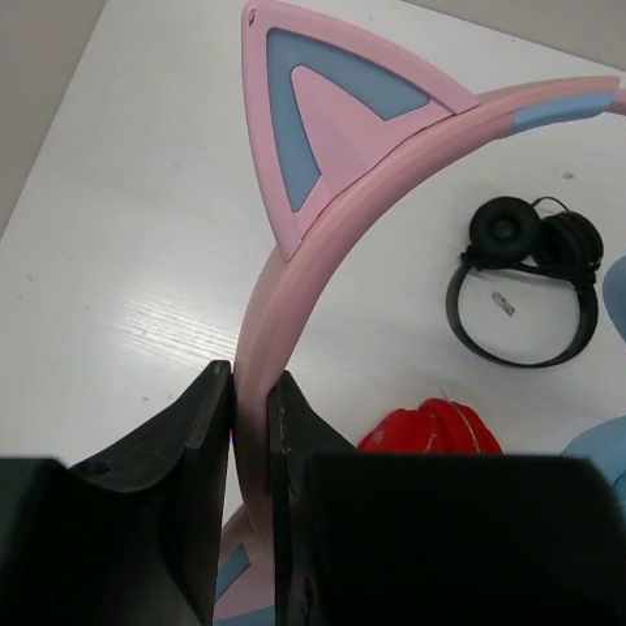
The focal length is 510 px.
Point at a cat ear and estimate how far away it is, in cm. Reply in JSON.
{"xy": [335, 94], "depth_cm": 10.6}
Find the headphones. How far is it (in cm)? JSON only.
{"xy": [509, 234], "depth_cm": 51.5}
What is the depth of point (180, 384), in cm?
54.1
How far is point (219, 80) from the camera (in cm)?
58.5
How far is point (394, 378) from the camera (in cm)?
54.0
